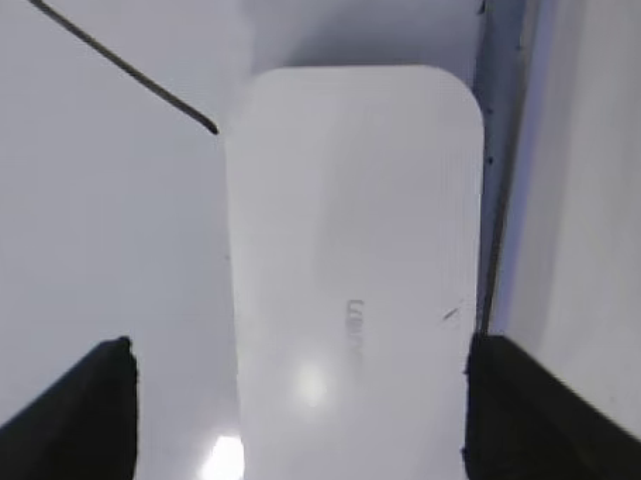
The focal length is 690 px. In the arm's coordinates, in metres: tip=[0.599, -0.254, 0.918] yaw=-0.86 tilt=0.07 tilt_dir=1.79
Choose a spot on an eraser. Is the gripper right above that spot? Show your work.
Eraser: pixel (351, 293)
Spot straight below the gripper: (308, 246)
Offset right in the picture ≈ 0.011 m
Offset up in the picture ≈ -0.012 m
Picture right, in the arm's axes = (cos(yaw), sin(yaw)) = (cos(-0.86), sin(-0.86)) = (0.652, -0.758)
Picture up, in the arm's axes = (-sin(yaw), cos(yaw)) = (0.758, 0.652)
Move = offset right × picture right + offset up × picture up = 0.011 × (0.652, -0.758) + (-0.012) × (0.758, 0.652) = (-0.002, -0.016) m
Goal = tip + move = (0.599, -0.254) + (-0.002, -0.016) = (0.597, -0.270) m
Distance to move = √((-0.002)² + (-0.016)²) = 0.016 m
Lined up (within 0.02 m)? 0.016 < 0.02, so yes
